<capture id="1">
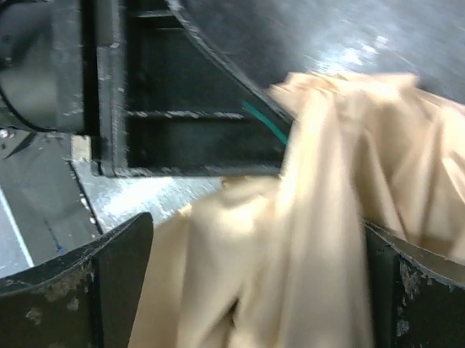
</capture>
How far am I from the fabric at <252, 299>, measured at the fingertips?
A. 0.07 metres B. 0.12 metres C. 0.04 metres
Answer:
C
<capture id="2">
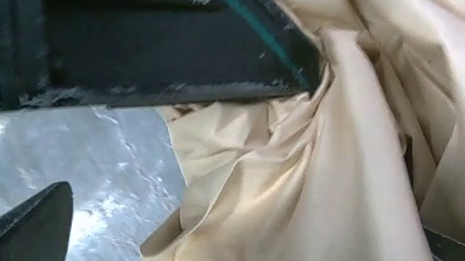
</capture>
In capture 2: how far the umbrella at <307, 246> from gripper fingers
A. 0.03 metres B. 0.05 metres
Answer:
B
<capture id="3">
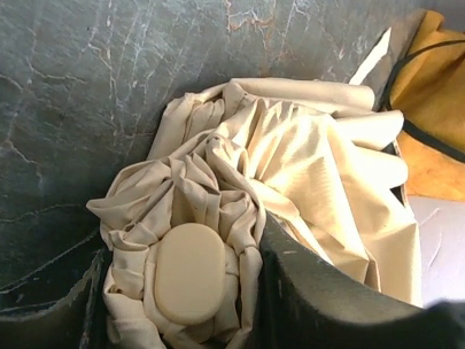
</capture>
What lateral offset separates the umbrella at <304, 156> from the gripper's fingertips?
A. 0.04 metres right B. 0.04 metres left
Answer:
A
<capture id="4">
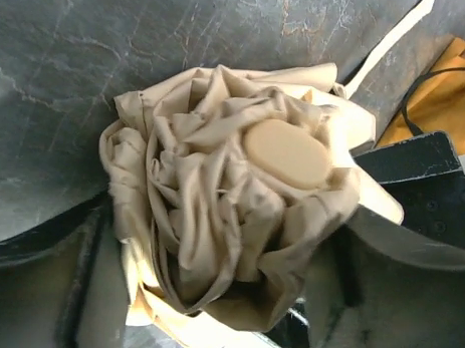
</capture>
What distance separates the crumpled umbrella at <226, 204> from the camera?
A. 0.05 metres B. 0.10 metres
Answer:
B
